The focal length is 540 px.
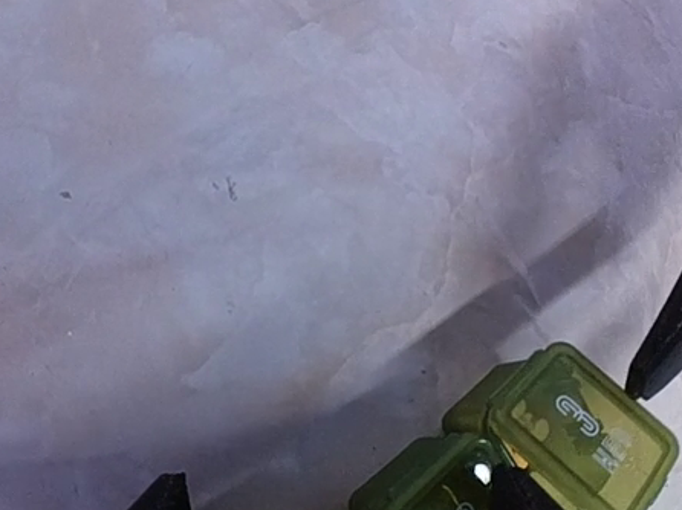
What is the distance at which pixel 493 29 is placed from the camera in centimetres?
16.9

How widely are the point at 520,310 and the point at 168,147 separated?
0.330ft

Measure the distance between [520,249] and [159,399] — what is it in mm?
103

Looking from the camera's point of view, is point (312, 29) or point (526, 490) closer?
point (526, 490)

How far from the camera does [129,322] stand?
10.4 centimetres

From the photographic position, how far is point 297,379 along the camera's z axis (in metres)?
0.115

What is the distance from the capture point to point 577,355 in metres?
0.111

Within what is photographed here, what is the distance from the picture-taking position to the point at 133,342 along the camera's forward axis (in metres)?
0.104

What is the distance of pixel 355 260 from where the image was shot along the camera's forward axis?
0.127 m

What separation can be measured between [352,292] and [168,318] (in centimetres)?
4.2

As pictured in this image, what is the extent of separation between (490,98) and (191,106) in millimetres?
91

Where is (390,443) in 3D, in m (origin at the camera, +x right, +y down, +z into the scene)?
(0.012, 0.044, 0.120)

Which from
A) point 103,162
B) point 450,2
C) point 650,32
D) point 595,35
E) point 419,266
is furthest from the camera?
point 650,32

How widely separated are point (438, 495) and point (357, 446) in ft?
0.090

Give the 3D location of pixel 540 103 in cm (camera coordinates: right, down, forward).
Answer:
(6.7, -5.0, 16.8)

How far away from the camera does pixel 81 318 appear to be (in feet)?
0.330

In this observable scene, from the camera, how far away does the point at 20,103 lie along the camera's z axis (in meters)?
0.104

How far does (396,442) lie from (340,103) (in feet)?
0.280

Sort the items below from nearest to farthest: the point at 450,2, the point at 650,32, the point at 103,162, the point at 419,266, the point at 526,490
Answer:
the point at 526,490, the point at 103,162, the point at 419,266, the point at 450,2, the point at 650,32

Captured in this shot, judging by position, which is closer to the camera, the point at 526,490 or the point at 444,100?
the point at 526,490

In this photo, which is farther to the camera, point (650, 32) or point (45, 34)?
point (650, 32)

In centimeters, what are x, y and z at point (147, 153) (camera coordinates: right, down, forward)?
(-4.3, -2.2, 11.4)

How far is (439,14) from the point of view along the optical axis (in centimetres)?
16.0
